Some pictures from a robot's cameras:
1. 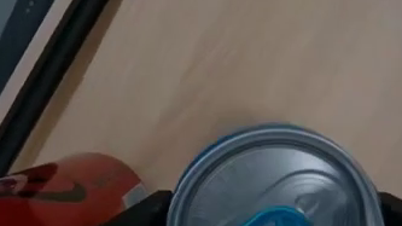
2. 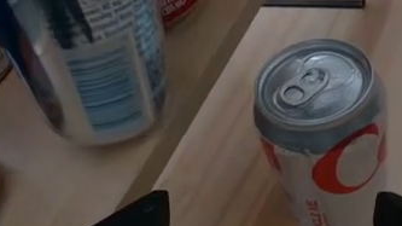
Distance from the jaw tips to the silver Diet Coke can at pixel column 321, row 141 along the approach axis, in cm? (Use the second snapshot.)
6.4 centimeters
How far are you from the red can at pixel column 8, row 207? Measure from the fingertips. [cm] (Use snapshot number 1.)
7.8 centimeters
